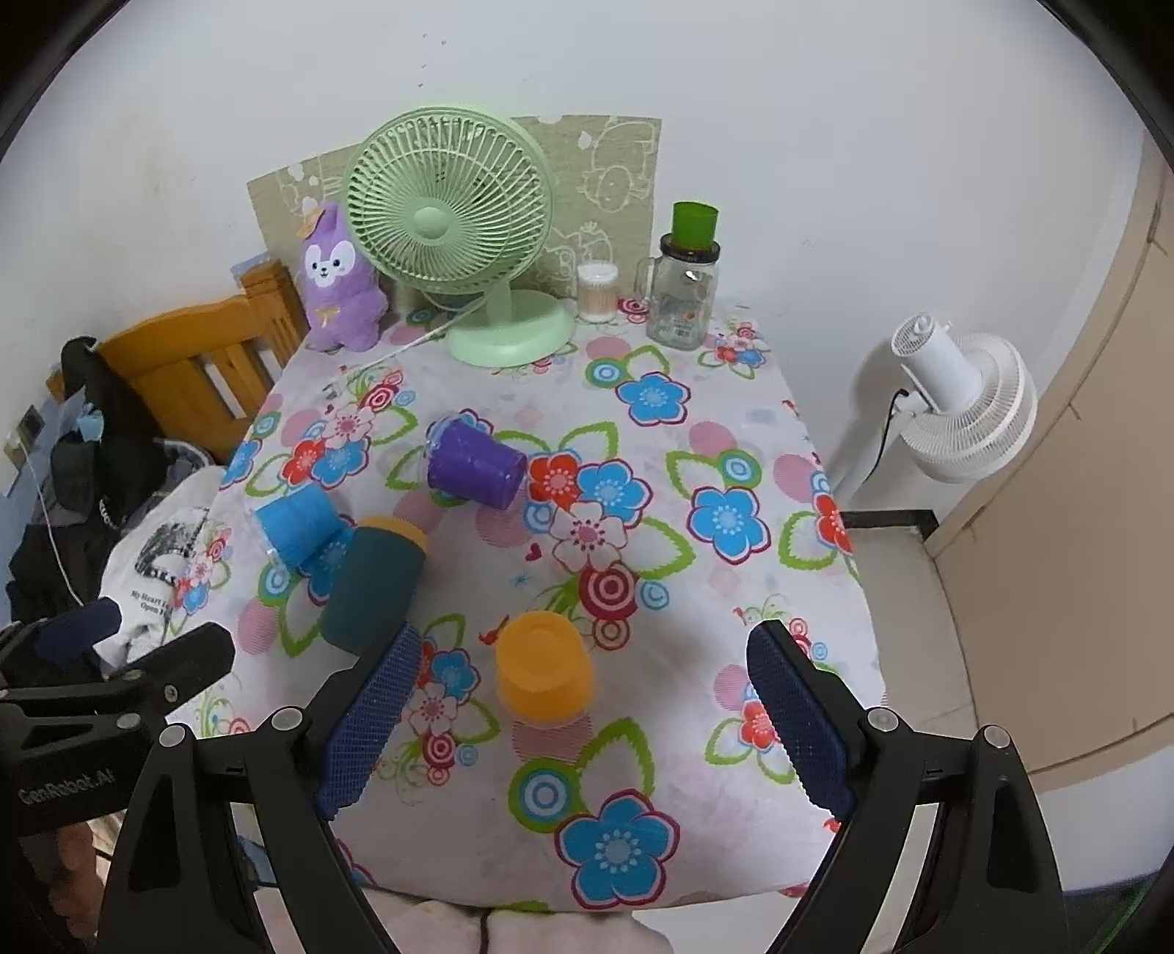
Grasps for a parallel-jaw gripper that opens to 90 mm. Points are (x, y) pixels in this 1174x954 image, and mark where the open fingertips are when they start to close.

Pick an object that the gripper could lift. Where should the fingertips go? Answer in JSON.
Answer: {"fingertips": [[456, 501], [495, 433]]}

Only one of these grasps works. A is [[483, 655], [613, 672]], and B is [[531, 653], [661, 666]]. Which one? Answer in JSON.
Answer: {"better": "A", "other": "finger_hits_object"}

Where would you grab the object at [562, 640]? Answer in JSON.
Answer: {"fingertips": [[486, 690], [602, 653]]}

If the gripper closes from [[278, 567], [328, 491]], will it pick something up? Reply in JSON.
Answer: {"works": true}

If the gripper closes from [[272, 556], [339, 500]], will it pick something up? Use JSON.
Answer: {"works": true}

